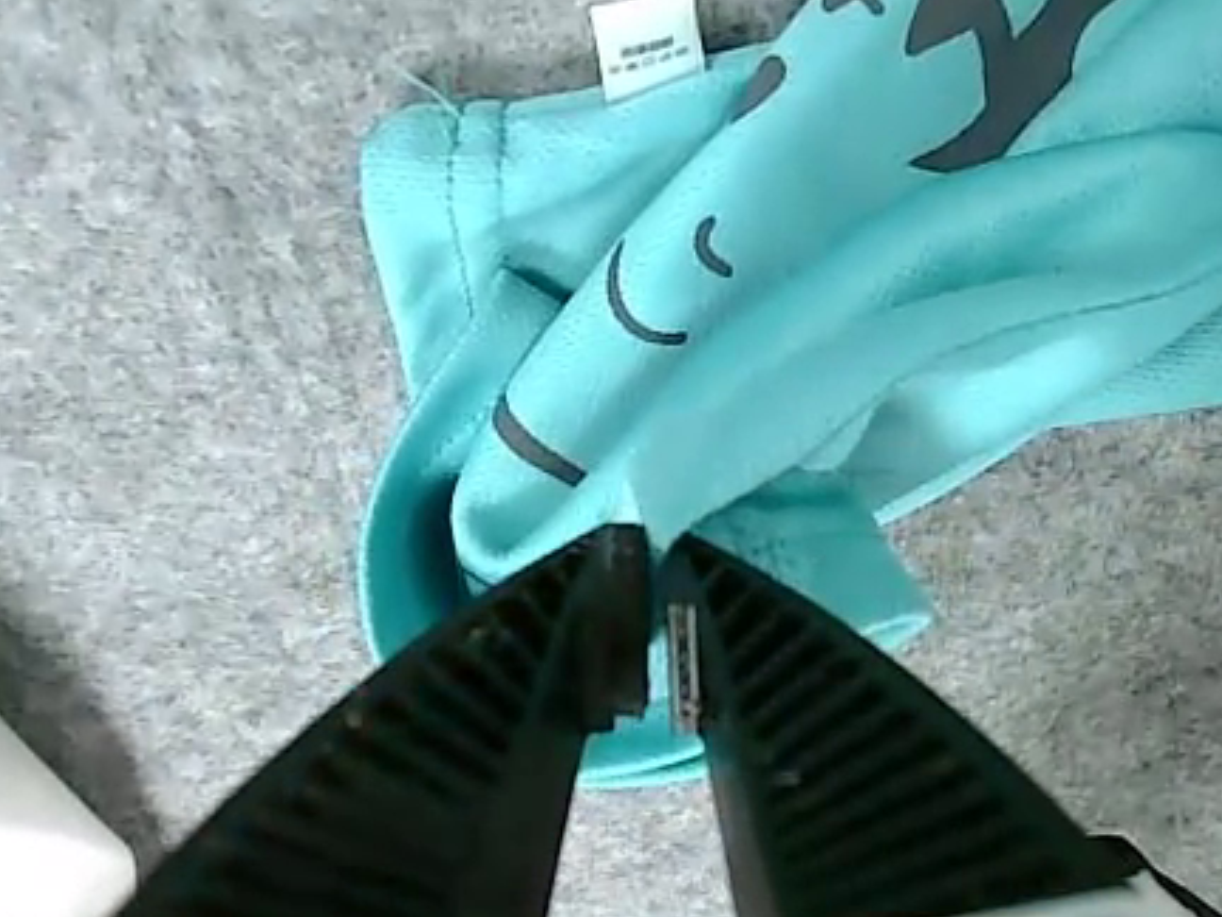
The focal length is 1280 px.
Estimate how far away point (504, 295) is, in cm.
18.5
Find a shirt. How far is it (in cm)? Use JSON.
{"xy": [1107, 199], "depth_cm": 16.8}
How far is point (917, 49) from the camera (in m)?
0.163
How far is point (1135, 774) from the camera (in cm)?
24.5
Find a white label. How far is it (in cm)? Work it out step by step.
Location: (646, 41)
Endpoints: (597, 55), (700, 33)
Size in pixels = √((700 − 597)² + (55 − 33)²) = 105 px
Actual size ≈ 1.5 cm
Depth = focal length × actual size / size in pixels = 1280 × 1.5 / 105 = 18.3 cm
